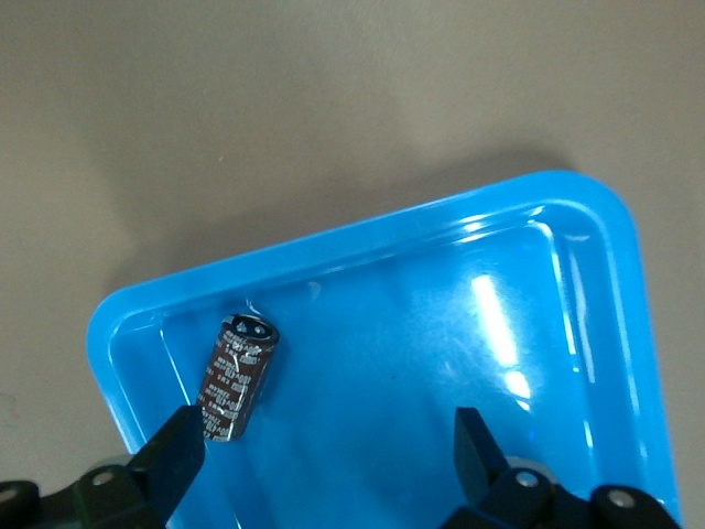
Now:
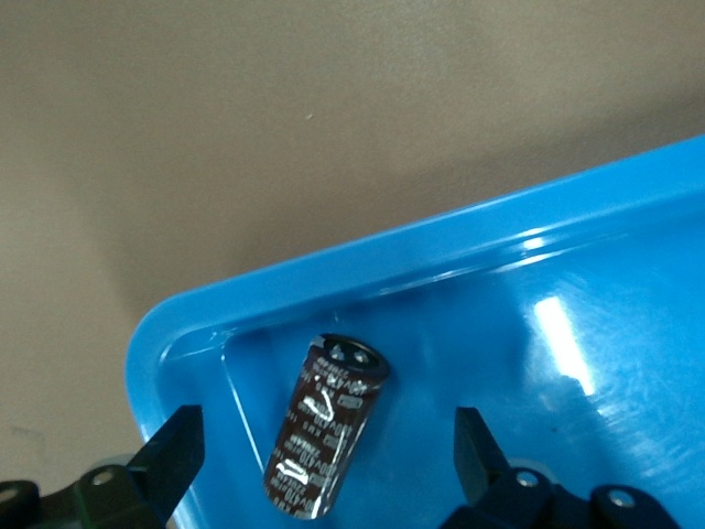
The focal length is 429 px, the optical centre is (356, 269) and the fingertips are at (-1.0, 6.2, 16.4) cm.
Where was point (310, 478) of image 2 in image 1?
[223, 413]
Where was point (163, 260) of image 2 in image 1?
[112, 260]
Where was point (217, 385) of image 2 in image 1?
[157, 350]
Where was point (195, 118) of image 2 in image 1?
[135, 154]
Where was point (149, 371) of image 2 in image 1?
[104, 343]
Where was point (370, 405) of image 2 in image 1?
[265, 362]
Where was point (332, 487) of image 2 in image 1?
[240, 419]
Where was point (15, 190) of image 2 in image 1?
out of view
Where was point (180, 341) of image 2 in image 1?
[128, 320]
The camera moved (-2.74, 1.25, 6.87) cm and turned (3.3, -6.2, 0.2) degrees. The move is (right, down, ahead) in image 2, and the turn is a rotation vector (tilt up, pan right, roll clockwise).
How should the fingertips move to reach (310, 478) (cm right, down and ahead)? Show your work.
In image 1: (223, 413)
Lens distortion: small
With the camera's turn undone = (223, 413) rotated by (-3.3, 6.2, -0.2) degrees = (271, 437)
Parallax in y = 437 - 478 = -41 px
Pixels from centre = 437 - 269 = 168 px
Depth = (focal length · move down - pixels from centre · move ahead) / parallax = (429 · 1.25 - 168 · 6.87) / (-41) = (536.25 - 1154.16) / (-41) = -617.91 / (-41) = 15.1 cm
Right of the camera = (x - centre x) · depth / focal length = (310 - 356) · 15.1 / 429 = -1.6 cm
Down from the camera = (y - centre y) · depth / focal length = (478 - 269) · 15.1 / 429 = 7.4 cm
Offset = (right, down, depth) - fingertips = (-1.6, 7.4, 15.1) - (-1.0, 6.2, 16.4) = (-0.6, 1.2, -1.3) cm
If I closed now, would that point be between the fingertips? maybe
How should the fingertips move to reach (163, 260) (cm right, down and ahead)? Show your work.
In image 1: (112, 260)
Lens distortion: small
With the camera's turn undone = (112, 260) rotated by (-3.3, 6.2, -0.2) degrees = (170, 285)
Parallax in y = 285 - 260 = 25 px
Pixels from centre = 285 - 269 = 16 px
Depth = (focal length · move down - pixels from centre · move ahead) / parallax = (429 · 1.25 - 16 · 6.87) / 25 = (536.25 - 109.92) / 25 = 426.33 / 25 = 17.1 cm
Right of the camera = (x - centre x) · depth / focal length = (163 - 356) · 17.1 / 429 = -7.7 cm
Down from the camera = (y - centre y) · depth / focal length = (260 - 269) · 17.1 / 429 = -0.4 cm
Offset = (right, down, depth) - fingertips = (-7.7, -0.4, 17.1) - (-1.0, 6.2, 16.4) = (-6.7, -6.6, 0.7) cm
If I closed now, would that point be between the fingertips? no
